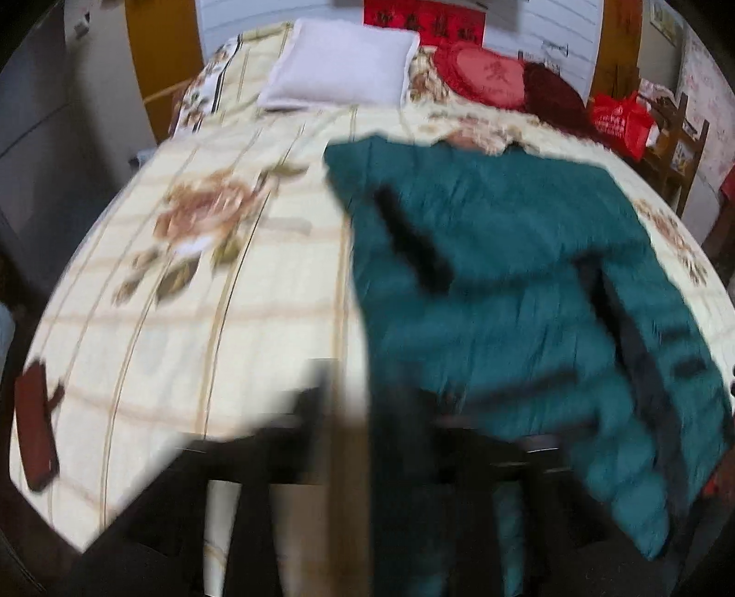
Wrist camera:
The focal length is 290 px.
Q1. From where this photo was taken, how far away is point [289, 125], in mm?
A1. 498 millimeters

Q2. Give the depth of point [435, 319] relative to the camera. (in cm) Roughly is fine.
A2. 19 centimeters

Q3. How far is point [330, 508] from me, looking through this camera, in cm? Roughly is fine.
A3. 14 centimeters

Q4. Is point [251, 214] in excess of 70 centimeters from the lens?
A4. Nope

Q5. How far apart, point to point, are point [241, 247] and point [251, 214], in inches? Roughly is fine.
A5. 2 inches

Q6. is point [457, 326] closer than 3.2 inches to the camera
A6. Nope

